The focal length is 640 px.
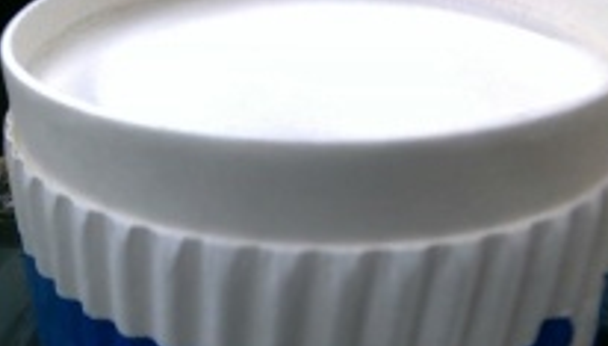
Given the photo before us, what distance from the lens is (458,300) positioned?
52 mm

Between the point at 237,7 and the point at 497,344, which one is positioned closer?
the point at 497,344

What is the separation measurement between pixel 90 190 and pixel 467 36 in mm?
48

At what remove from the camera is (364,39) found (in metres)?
0.076

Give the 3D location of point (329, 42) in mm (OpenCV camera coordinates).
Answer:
(3, -15, 75)

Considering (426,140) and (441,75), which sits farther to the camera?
(441,75)

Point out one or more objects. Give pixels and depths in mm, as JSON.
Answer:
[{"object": "cup", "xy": [323, 178], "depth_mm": 47}]

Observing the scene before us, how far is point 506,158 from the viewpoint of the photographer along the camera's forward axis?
0.167 ft

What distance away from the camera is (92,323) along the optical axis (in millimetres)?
56

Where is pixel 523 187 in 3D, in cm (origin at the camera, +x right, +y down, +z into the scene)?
(1.7, 0.1, 5.3)

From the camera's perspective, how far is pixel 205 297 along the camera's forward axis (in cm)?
5.0

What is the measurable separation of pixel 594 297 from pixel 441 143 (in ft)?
0.091

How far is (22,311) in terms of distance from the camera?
0.073 m

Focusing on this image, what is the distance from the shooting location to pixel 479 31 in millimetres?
79

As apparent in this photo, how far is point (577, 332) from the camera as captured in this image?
0.064 metres

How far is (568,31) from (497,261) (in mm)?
37

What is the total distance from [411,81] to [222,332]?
3.3 cm
